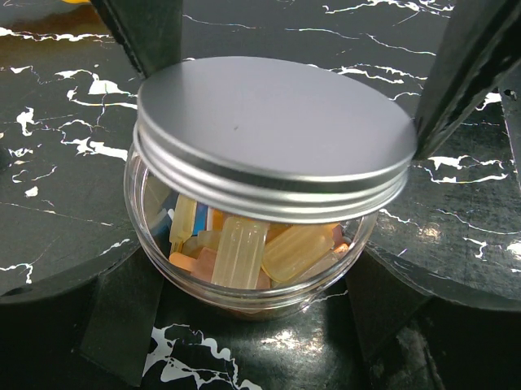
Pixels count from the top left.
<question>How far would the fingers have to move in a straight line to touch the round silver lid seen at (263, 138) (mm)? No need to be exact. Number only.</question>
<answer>81</answer>
